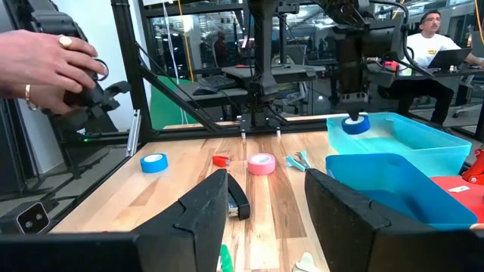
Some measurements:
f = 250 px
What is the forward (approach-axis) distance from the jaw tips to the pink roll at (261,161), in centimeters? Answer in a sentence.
In the pointing direction, the distance still to close between the jaws and the pink roll at (261,161) is 39.0 cm.

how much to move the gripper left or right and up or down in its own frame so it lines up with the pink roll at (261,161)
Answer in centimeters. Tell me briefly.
Go 1.9 cm right and 18.4 cm down.

